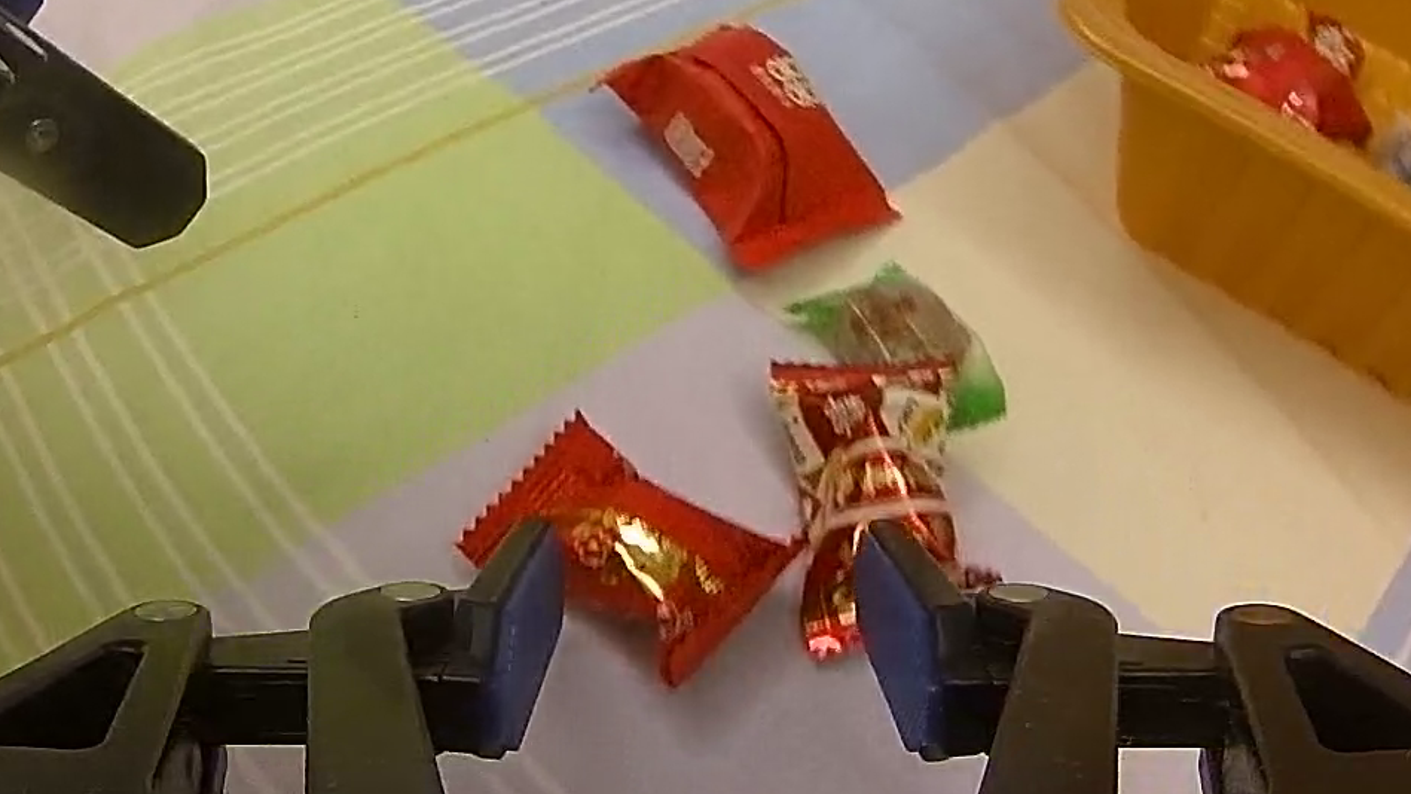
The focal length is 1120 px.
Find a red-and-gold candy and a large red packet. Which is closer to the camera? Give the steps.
Red-and-gold candy: pixel (650, 559), depth ≈ 16.8 cm
Large red packet: pixel (747, 140), depth ≈ 23.4 cm
Comparison: 16.8 < 23.4
Closer: red-and-gold candy
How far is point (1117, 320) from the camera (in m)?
0.241
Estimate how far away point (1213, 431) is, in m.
0.222
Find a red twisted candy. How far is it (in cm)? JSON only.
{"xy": [867, 467], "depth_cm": 18.4}
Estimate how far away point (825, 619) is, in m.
0.177
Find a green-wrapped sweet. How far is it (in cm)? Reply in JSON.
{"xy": [895, 333], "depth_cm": 21.0}
